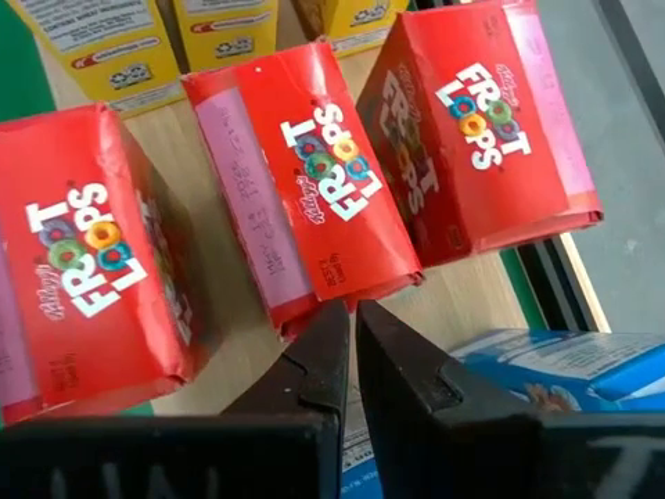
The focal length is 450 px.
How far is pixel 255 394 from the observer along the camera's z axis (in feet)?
0.206

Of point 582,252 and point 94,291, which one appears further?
point 582,252

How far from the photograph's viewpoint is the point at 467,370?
0.232ft

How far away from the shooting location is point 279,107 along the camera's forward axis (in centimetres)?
11.2

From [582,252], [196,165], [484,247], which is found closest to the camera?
[484,247]

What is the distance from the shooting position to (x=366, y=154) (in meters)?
0.116

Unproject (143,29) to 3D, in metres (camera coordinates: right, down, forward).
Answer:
(-0.073, -0.084, 0.169)

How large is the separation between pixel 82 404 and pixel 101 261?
0.102ft

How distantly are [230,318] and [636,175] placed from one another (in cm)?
141.7

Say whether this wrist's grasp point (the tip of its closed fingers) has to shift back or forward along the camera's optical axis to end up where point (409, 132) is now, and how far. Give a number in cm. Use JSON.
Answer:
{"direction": "forward", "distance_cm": 2.9}

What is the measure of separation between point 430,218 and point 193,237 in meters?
0.131

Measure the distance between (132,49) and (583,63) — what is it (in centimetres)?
146.4

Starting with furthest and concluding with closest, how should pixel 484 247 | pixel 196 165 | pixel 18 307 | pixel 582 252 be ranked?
1. pixel 582 252
2. pixel 196 165
3. pixel 484 247
4. pixel 18 307

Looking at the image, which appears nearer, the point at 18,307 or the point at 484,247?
the point at 18,307

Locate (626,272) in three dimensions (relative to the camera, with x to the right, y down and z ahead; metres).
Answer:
(0.796, 0.062, 1.233)

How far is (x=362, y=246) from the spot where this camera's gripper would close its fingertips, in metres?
0.019

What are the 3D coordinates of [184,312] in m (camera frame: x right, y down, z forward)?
(-0.042, 0.018, 0.127)

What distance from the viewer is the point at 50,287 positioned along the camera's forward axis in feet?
0.317

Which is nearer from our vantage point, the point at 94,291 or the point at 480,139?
the point at 94,291

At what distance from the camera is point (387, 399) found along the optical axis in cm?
7.7

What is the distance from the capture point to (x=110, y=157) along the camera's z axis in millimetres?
105

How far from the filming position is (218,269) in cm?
22.4

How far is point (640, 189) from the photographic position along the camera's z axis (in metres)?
1.279

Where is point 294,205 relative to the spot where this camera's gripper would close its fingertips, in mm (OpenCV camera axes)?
(-16, -29, 0)

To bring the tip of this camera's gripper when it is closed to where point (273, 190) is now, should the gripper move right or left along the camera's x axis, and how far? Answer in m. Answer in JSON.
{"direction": "left", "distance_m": 0.021}

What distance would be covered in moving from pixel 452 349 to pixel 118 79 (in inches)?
7.99

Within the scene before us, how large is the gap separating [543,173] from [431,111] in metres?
0.035
